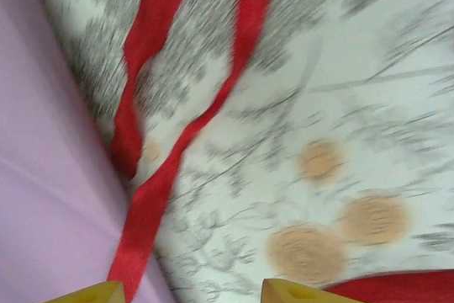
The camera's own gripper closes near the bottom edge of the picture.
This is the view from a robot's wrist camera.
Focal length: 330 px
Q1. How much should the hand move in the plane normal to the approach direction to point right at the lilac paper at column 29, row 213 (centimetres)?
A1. You'd move 9.9 centimetres to the left and 3.7 centimetres down.

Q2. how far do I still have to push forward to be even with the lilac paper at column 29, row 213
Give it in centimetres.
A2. Roughly 10.2 centimetres.

